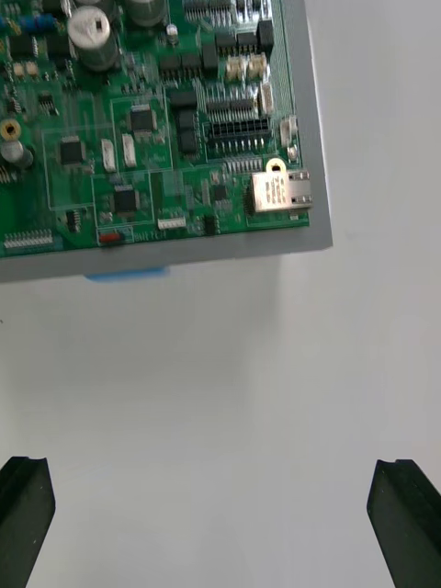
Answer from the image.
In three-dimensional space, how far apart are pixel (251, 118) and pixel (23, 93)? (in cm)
10.5 cm
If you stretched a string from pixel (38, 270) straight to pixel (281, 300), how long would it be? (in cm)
20.1 cm
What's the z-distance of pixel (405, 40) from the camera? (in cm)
31.5 cm
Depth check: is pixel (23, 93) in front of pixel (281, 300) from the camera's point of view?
yes
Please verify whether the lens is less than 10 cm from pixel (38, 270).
no
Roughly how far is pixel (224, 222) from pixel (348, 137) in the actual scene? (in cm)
21.1 cm
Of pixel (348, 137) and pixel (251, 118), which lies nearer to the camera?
pixel (251, 118)
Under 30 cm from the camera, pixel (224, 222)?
yes
